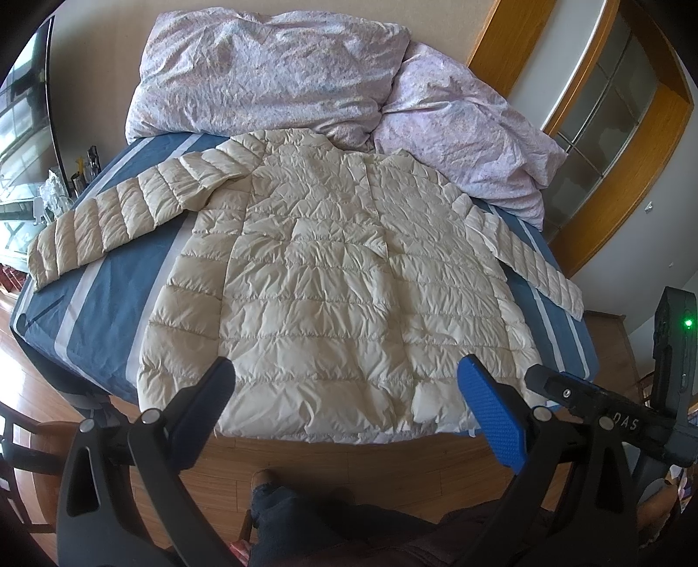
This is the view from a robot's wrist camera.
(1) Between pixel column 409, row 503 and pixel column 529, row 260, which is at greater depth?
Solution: pixel column 409, row 503
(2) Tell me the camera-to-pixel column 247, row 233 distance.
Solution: ~33.0 centimeters
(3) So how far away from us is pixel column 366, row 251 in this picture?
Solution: ~35.5 centimeters
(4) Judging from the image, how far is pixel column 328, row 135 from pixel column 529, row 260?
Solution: ~53.7 centimeters
